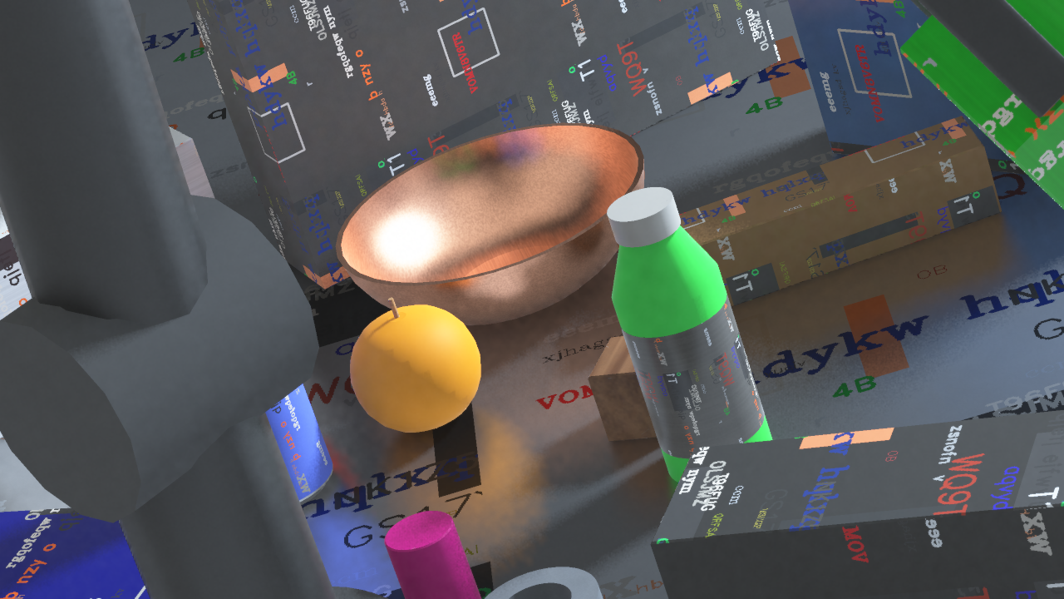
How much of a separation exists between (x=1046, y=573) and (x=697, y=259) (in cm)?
25.7

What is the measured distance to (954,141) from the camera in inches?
71.06

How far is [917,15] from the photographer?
182.7cm

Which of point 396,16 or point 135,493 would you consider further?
point 396,16

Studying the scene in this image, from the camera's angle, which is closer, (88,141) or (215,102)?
(88,141)

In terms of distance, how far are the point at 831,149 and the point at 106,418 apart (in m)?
0.587

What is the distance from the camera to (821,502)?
4.848 feet

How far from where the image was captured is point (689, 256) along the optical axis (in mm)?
1626

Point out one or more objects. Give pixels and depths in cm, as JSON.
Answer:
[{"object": "bottle", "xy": [681, 332], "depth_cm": 162.7}]

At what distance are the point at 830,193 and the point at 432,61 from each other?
0.259 metres

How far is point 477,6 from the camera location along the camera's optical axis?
1.951 m

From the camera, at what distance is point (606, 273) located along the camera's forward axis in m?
1.880

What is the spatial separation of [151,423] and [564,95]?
0.589 metres

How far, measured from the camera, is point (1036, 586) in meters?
1.447

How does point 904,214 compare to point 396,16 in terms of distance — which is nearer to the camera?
point 904,214

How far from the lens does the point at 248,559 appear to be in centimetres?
150.9

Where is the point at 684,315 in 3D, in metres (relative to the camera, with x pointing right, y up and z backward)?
(0.067, -0.007, -1.624)

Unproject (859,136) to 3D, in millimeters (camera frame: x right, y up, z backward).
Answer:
(168, 84, -1901)
